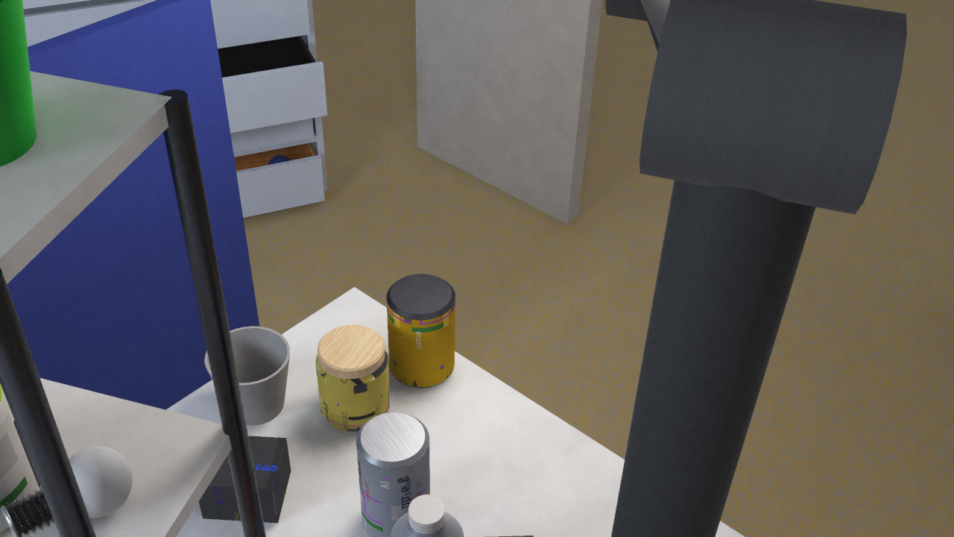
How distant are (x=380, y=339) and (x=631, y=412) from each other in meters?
1.14

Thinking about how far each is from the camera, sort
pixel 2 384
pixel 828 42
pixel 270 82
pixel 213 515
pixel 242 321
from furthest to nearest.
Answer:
1. pixel 270 82
2. pixel 242 321
3. pixel 213 515
4. pixel 2 384
5. pixel 828 42

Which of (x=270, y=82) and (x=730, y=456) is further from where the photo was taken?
(x=270, y=82)

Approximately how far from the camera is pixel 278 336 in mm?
1071

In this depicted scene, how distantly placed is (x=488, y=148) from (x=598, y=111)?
52.9 centimetres

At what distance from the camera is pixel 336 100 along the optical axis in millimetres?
3018

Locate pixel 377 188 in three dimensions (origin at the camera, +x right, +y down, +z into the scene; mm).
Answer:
(-264, -213, 2670)

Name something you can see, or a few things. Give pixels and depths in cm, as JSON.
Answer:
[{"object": "can", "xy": [391, 468], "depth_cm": 88.3}, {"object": "bulb", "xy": [95, 485], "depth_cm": 61.8}]

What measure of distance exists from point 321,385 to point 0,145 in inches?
23.32

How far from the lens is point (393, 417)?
923mm

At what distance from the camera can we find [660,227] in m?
2.57

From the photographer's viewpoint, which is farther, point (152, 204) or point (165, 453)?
point (152, 204)

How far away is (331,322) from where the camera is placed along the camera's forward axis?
3.932 feet

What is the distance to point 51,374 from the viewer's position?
1.25m

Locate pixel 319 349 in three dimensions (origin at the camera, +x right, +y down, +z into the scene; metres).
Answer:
(-0.161, 0.083, 1.028)

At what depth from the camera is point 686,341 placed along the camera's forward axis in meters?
0.47

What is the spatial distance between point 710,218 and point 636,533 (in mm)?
245

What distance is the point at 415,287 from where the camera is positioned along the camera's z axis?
1.08 m
